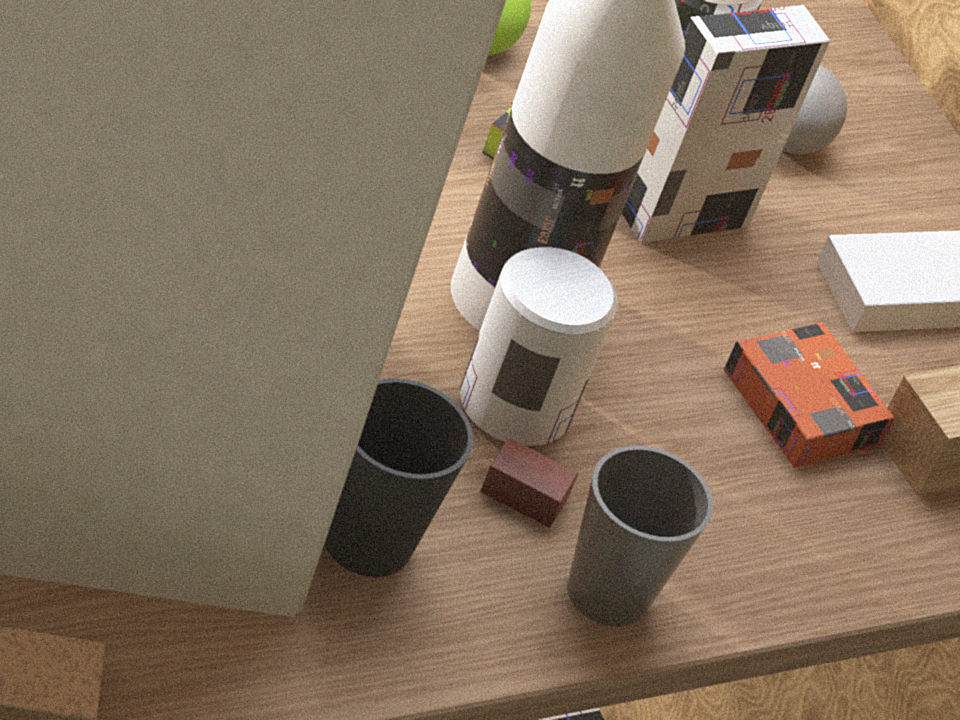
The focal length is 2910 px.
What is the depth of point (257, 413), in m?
1.56
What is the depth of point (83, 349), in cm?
152.6
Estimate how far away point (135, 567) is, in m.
1.65
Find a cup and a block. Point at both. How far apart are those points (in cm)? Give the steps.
Cup: at (389, 498), depth ≈ 165.9 cm
Block: at (529, 482), depth ≈ 177.3 cm
Offset across the image ≈ 8.2 cm
Depth offset = 177.3 − 165.9 = 11.4 cm
Distance = √(offset across the image² + depth offset²) = √(8.2² + 11.4²) = 14.0 cm
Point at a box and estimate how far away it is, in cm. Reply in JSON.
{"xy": [724, 122], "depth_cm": 193.3}
